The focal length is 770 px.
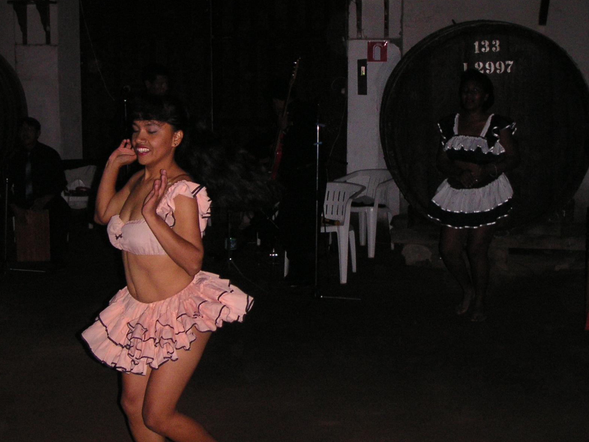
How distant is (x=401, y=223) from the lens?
568 centimetres

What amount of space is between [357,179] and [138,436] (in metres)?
4.14

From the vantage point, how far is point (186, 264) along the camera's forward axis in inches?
83.7

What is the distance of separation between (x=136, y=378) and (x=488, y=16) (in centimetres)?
474

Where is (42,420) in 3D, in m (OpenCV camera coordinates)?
(-0.97, 0.77, 2.95)

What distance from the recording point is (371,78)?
20.6 feet

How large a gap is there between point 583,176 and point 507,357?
6.51 feet

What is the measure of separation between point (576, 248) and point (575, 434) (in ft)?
8.48

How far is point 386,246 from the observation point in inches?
239

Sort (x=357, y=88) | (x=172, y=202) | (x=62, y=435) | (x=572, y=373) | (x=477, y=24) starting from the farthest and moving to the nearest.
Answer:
(x=357, y=88)
(x=477, y=24)
(x=572, y=373)
(x=62, y=435)
(x=172, y=202)

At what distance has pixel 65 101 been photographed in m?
6.99

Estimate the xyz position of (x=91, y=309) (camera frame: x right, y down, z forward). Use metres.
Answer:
(-1.17, 0.51, 4.44)

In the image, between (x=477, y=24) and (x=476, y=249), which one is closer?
(x=476, y=249)

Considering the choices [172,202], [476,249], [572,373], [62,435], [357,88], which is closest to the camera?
[172,202]

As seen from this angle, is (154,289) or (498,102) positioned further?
(498,102)

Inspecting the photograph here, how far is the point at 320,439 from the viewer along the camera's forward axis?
9.21 feet

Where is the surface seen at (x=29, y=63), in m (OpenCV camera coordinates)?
(-2.41, -1.44, 6.90)

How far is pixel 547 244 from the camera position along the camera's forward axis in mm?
5233

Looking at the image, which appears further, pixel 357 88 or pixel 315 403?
pixel 357 88

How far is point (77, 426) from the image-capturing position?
291 cm

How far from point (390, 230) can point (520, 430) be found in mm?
2966

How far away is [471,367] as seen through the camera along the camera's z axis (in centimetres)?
351

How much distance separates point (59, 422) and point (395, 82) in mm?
3213
